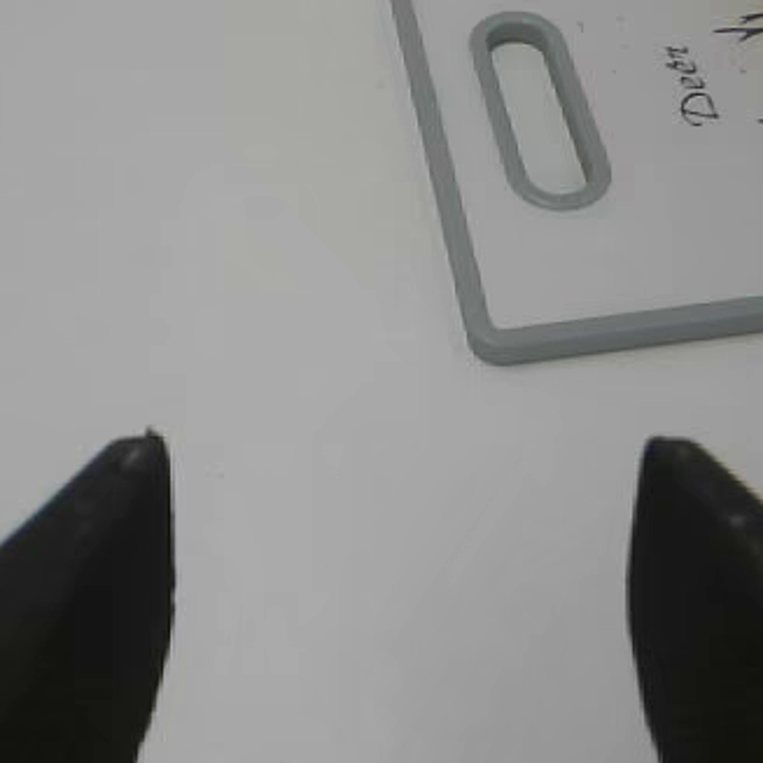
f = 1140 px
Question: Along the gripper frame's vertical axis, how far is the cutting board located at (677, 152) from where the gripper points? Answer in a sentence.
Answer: The gripper's vertical error to the cutting board located at (677, 152), expressed in its own frame, is 5.8 cm down.

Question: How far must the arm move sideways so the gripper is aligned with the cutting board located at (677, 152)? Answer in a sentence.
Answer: I need to move sideways to line up with the cutting board located at (677, 152), and the move is 11.1 cm to the right.

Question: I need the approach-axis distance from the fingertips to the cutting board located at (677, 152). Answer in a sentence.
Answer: The remaining forward travel before the fingers are even with the cutting board located at (677, 152) is 32.6 cm.

